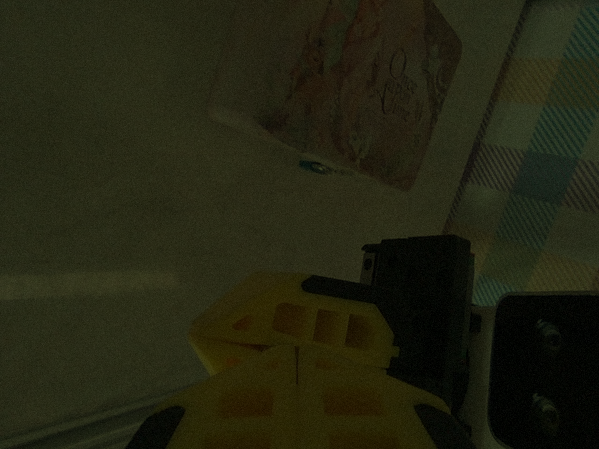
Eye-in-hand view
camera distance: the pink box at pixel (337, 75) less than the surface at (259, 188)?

Yes.

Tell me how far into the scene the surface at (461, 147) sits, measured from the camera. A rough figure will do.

Roughly 69cm.

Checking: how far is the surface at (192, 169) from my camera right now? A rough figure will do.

Roughly 33cm.

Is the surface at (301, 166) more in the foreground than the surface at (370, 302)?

No.

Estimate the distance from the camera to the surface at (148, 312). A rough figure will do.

Roughly 35cm.

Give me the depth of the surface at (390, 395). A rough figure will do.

Roughly 7cm.

